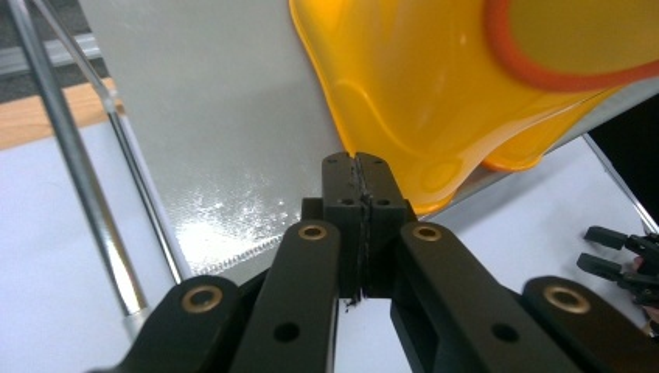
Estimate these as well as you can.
which farther the point at column 134, row 263 or the point at column 552, row 201 ... point at column 552, row 201
the point at column 555, row 184 or the point at column 19, row 240 farther away ... point at column 555, row 184
the point at column 628, row 193 z distance from camera (centimeters) ... 50.0
the point at column 56, row 331 depth estimate (centimeters) ... 28.8
